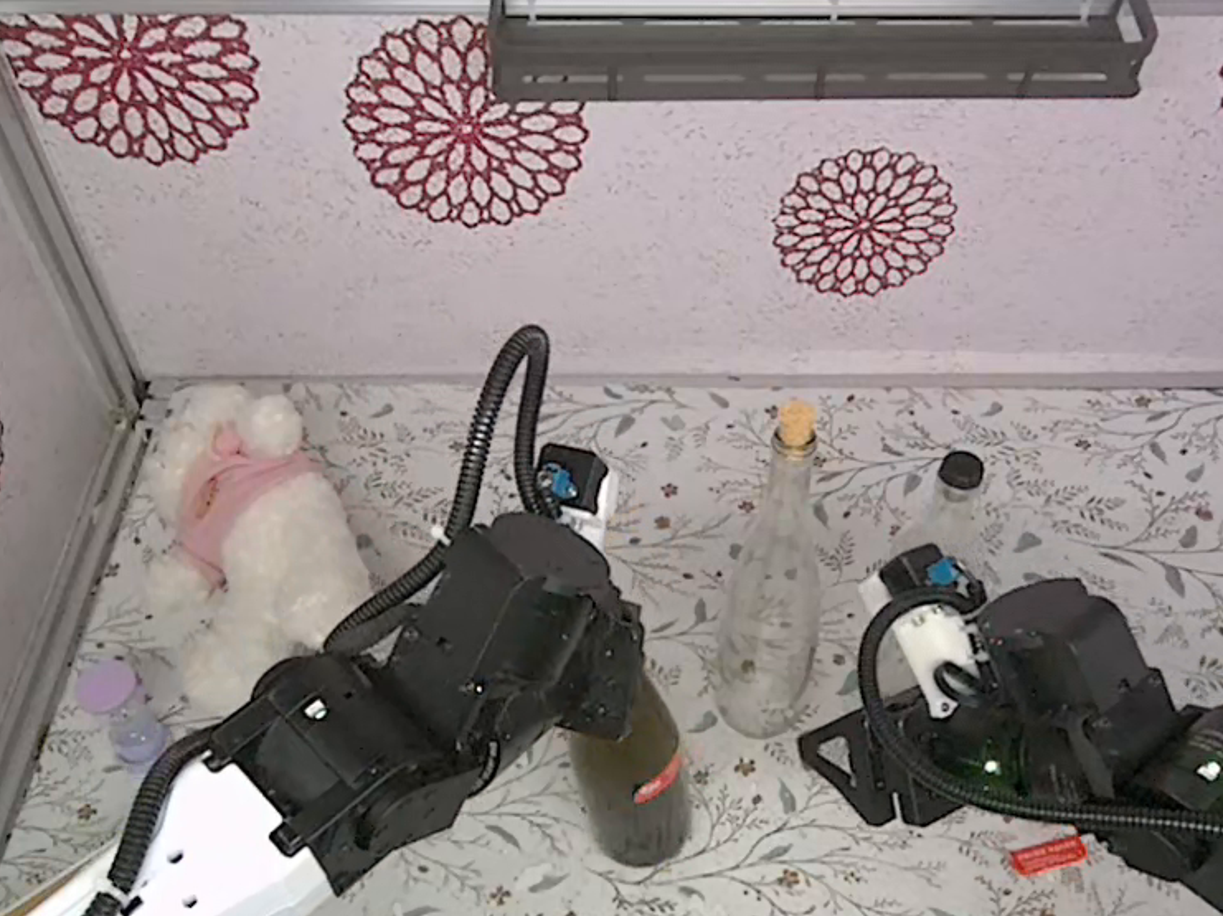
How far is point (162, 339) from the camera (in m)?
1.233
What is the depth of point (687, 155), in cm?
108.5
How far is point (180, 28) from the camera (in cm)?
98.8
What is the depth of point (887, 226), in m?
1.152
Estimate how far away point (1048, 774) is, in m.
0.621
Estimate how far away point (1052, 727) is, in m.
0.601
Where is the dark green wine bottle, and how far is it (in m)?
(634, 791), 0.808 m
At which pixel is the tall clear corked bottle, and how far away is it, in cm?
(756, 689), 102.2 cm
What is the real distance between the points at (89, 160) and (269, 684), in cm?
76.9
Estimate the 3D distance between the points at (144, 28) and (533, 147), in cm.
32.6
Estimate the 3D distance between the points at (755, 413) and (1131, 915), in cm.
56.9
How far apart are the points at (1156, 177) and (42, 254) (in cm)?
100.8
